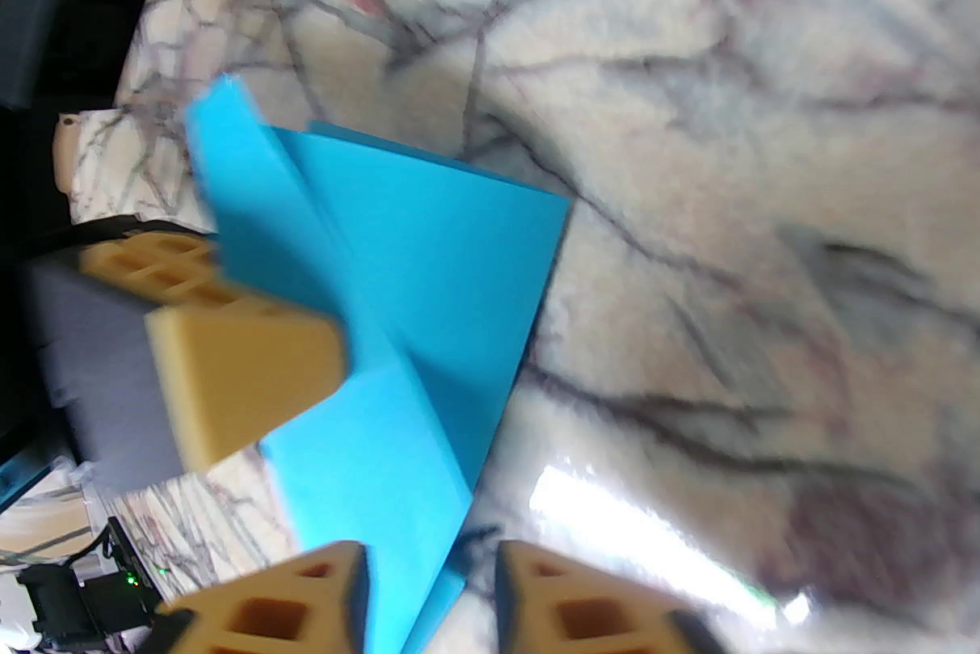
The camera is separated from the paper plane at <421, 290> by 0.109 meters.
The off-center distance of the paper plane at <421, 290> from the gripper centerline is 0.005 meters left.
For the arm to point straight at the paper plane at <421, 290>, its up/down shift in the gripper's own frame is 0.034 meters up.
